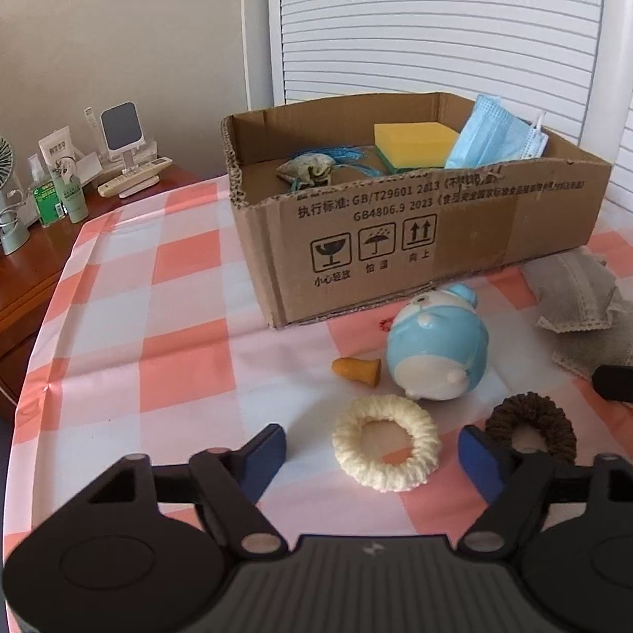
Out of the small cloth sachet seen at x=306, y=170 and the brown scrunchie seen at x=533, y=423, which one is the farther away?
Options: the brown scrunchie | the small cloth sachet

the small cloth sachet

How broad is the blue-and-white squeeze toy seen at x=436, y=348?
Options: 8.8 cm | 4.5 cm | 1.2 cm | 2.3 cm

4.5 cm

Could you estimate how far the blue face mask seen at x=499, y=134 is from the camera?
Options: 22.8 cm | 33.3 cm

22.8 cm

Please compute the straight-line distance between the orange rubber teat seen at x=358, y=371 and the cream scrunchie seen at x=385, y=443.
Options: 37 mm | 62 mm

37 mm

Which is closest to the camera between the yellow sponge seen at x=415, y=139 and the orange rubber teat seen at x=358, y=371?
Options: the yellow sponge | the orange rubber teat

the orange rubber teat

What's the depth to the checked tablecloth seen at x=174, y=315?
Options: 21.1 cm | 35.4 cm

21.1 cm

